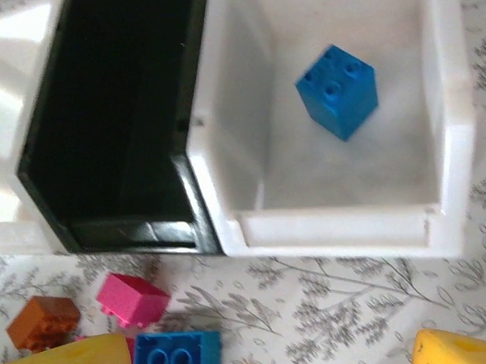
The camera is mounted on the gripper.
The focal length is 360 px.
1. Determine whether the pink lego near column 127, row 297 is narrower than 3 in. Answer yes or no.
yes
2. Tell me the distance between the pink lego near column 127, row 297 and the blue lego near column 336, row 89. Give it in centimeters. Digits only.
17.2
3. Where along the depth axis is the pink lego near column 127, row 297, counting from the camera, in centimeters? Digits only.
21.9
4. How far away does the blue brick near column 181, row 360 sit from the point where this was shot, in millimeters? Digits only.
208
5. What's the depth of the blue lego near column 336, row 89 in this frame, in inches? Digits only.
7.6
